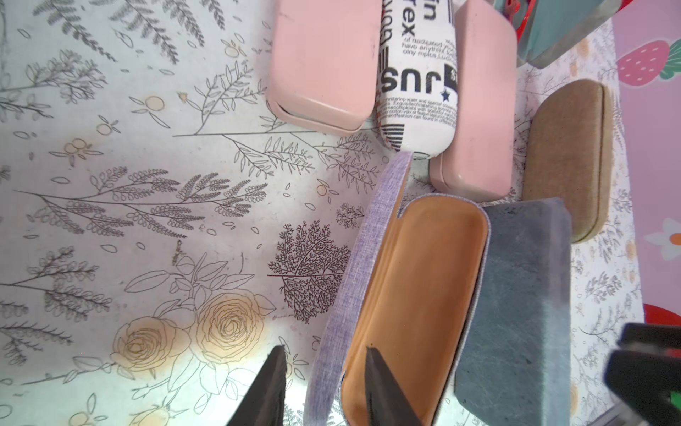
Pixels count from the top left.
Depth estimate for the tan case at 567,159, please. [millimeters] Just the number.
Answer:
230
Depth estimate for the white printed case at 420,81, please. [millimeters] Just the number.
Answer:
168
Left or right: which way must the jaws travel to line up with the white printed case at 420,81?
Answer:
right
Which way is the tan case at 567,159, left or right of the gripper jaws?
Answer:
right
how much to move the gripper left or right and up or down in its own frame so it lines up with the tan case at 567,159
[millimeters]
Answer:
right by 227 and up by 33
